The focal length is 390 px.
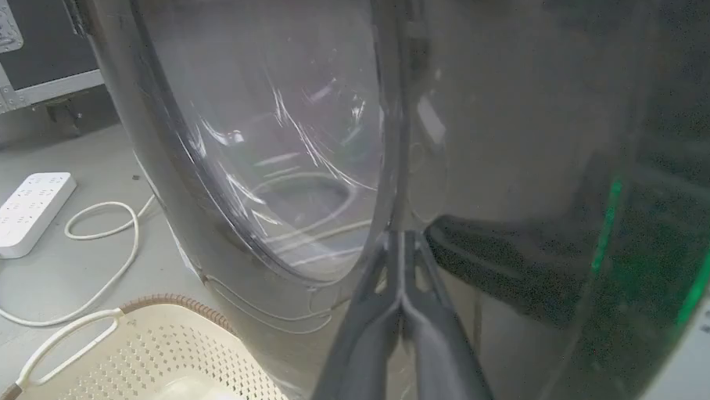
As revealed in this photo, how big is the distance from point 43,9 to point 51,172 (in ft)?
1.18

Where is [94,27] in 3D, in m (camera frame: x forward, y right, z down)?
(0.334, -0.214, -0.142)

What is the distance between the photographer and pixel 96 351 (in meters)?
0.46

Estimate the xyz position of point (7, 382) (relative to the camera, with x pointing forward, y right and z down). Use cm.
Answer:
(55.6, -49.8, 26.1)

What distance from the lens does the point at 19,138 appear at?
1.08 metres

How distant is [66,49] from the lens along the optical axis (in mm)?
944

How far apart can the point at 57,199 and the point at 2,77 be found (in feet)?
0.96

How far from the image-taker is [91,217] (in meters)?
0.84

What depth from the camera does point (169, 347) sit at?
52.9cm

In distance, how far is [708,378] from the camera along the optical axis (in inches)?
4.99

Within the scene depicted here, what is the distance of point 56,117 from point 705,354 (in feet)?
4.29

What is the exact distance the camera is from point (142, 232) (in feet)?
2.64

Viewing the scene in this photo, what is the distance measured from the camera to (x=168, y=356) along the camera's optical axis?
536 millimetres

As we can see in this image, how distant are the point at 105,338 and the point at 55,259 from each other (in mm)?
386

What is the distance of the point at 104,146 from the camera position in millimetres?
1063

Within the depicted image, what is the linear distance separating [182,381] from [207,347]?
0.287 feet

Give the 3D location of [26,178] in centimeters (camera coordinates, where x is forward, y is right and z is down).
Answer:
(89.8, -73.0, -4.6)
